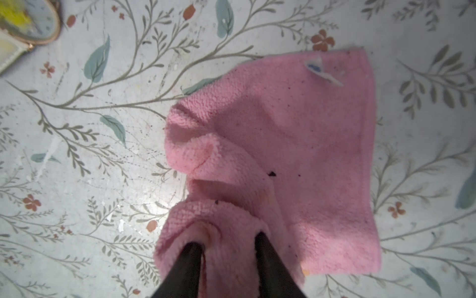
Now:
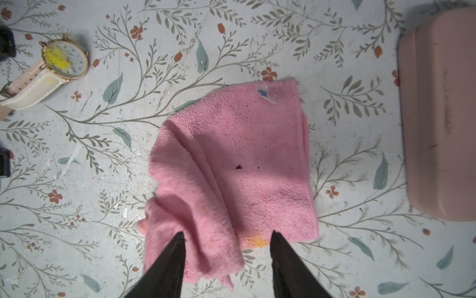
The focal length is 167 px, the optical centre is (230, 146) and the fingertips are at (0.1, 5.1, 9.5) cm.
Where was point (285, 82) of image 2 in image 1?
[350, 53]
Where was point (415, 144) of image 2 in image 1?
out of view
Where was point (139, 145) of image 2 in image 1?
[136, 139]
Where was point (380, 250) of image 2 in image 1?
[451, 284]
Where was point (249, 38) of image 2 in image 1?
out of view
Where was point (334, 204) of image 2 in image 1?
[397, 226]
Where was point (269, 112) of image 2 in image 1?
[325, 99]
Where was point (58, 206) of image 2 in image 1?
[37, 215]
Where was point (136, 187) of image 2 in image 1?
[135, 195]
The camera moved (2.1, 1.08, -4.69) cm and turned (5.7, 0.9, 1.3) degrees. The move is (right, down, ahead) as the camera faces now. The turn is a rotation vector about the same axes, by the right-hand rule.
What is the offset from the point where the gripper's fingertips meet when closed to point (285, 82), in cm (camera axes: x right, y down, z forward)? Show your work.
In image 1: (350, 53)
Lens distortion: small
With the camera's turn undone = (350, 53) rotated by (-5.7, -0.9, -1.3) degrees = (339, 72)
Shift in x = 339 − 285 = 54 px
Pixels from centre = 339 − 230 = 109 px
Depth = (focal length × move right − pixels from centre × move ahead) ÷ shift = (167 × 2.1 − 109 × (-4.69)) ÷ 54 = (350.7 − (-511.21)) ÷ 54 = 861.91 ÷ 54 = 16.0 cm
Right of the camera ≈ 5.3 cm
Down from the camera ≈ -5.7 cm
Offset = (right, down, depth) − fingertips = (5.3, -5.7, 16.0) − (0.1, 5.1, 9.5) = (5.2, -10.8, 6.5) cm
Between the fingers? no
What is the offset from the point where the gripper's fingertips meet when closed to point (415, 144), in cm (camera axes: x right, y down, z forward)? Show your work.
In image 1: out of view, so can't triangulate
Depth by eye ≈ 15.4 cm
Right of the camera = (x − centre x) × depth ÷ focal length = (415 − 230) × 15.4 ÷ 167 = 17.1 cm
Down from the camera = (y − centre y) × depth ÷ focal length = (144 − 146) × 15.4 ÷ 167 = -0.2 cm
Offset = (right, down, depth) − fingertips = (17.1, -0.2, 15.4) − (0.1, 5.1, 9.5) = (17.0, -5.3, 5.9) cm
Between the fingers? no
